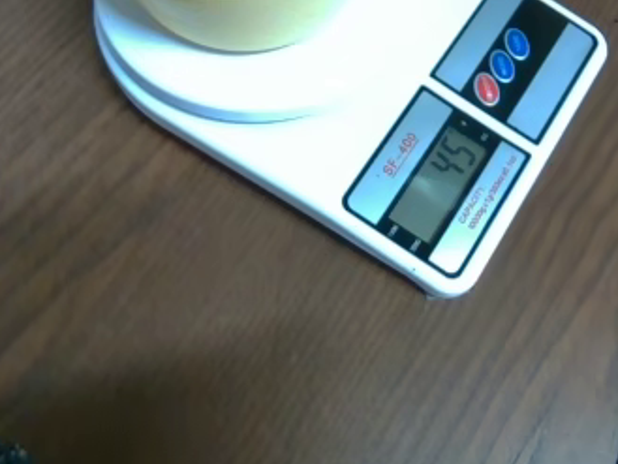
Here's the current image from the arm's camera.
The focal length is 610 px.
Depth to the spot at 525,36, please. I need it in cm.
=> 28 centimeters
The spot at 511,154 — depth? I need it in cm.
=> 26 centimeters
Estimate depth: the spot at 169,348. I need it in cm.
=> 24 centimeters
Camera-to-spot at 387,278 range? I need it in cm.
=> 25 centimeters
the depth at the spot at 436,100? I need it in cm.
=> 26 centimeters
